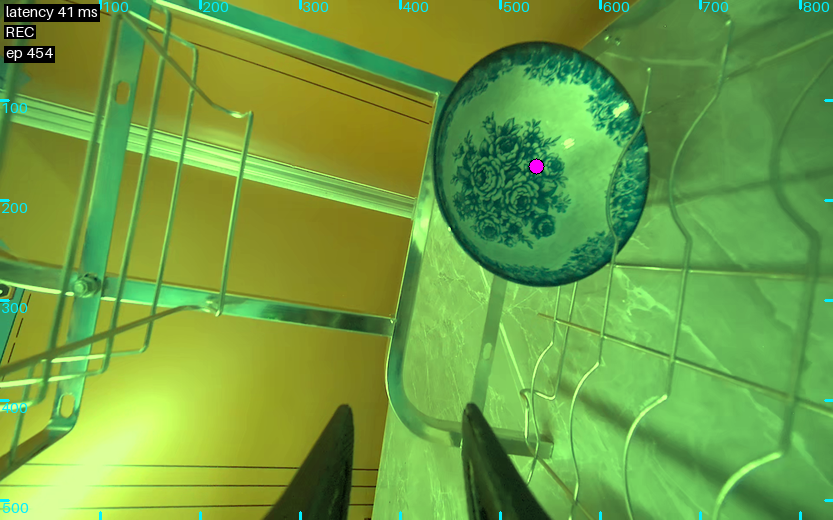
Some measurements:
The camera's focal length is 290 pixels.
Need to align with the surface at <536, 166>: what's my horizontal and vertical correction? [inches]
right by 3.3 inches and up by 2.0 inches
